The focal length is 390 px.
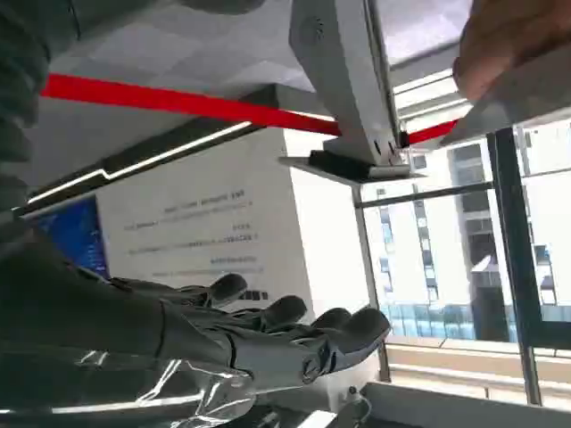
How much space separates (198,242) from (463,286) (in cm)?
240.9

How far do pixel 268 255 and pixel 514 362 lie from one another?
219.8 cm

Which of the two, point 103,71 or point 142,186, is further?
point 142,186

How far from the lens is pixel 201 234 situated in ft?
11.91

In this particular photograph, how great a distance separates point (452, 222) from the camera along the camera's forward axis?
329.6 cm

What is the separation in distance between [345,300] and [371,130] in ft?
7.86

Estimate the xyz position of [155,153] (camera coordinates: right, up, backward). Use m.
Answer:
(-1.367, 0.635, -4.078)

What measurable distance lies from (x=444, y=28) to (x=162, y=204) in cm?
293.8

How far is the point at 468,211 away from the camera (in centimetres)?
321.6

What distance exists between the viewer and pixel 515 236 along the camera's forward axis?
9.465ft

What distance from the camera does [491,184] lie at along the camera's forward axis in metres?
3.07

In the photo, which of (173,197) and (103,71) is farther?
(173,197)

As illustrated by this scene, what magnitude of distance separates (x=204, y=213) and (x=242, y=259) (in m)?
0.59

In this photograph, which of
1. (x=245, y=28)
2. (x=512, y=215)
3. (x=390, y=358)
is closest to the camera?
(x=245, y=28)

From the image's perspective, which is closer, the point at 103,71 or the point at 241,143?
the point at 103,71

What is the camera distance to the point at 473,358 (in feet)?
10.78

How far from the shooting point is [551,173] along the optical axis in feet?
9.31

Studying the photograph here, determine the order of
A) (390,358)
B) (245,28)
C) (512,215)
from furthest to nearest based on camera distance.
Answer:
(390,358) > (512,215) > (245,28)

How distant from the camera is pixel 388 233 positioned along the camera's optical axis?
363.6 cm

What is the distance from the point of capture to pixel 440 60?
2.95 metres

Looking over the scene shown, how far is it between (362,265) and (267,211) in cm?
110.7

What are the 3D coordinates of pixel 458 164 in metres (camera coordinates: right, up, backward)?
(1.450, 0.416, -3.220)

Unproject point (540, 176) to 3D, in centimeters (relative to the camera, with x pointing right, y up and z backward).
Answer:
(192.7, 28.7, -288.0)
